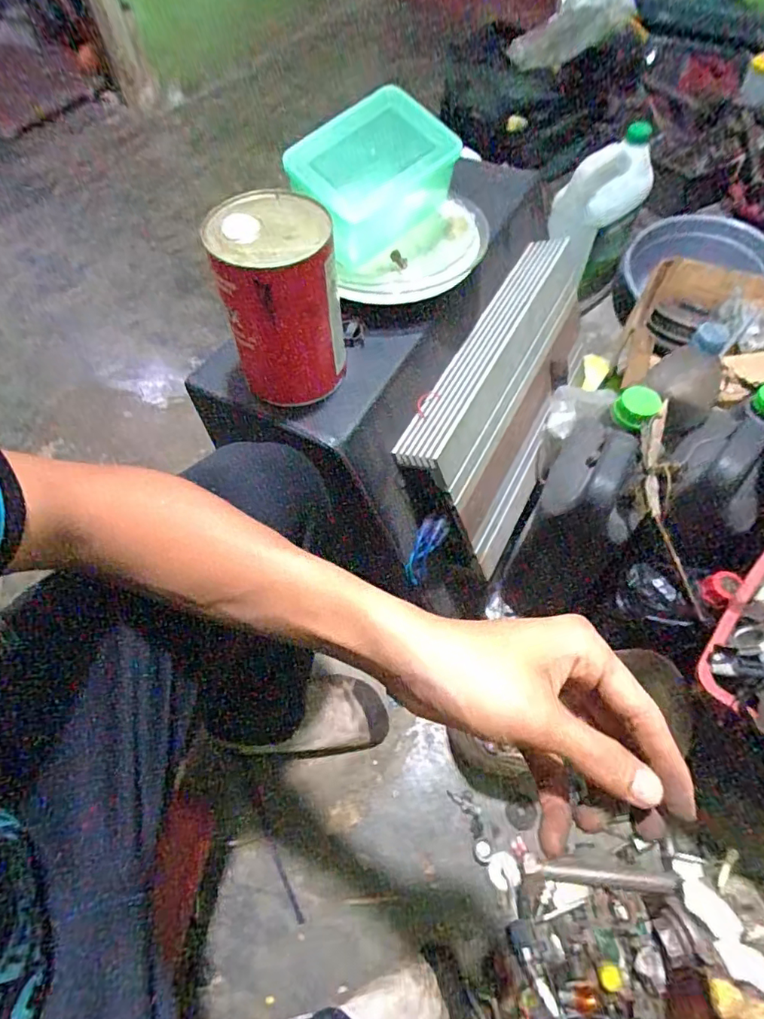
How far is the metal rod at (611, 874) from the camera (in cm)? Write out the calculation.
Endpoints: (523, 864), (680, 886)
Real size ≈ 6.0 cm
Size in the image = √((680 - 523)² + (886 - 864)²) = 159 px
Focal length ≈ 520 px
Depth = focal length × real size / size in the image = 520 × 6.0 / 159 = 19.6 cm
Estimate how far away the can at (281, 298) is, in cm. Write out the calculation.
Endpoints: (252, 191), (319, 402)
Real size ≈ 20.0 cm
Size in the image = √((319 - 252)² + (402 - 191)²) = 221 px
Depth = focal length × real size / size in the image = 520 × 20.0 / 221 = 47.1 cm
